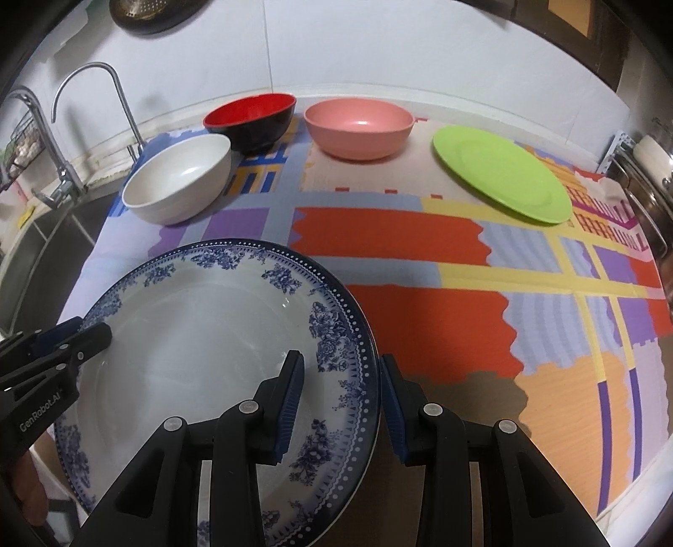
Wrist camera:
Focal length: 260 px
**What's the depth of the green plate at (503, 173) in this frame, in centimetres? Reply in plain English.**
It's about 27.4cm away.

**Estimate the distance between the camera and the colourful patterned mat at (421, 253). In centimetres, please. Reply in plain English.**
20.1cm, roughly.

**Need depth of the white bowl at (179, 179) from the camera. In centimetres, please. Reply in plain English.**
Close to 24.1cm.

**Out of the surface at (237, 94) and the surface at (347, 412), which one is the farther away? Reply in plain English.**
the surface at (237, 94)

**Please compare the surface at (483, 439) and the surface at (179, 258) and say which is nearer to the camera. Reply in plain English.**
The surface at (483, 439) is closer.

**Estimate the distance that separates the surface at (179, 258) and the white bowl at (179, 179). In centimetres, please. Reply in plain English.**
Roughly 15.0cm.

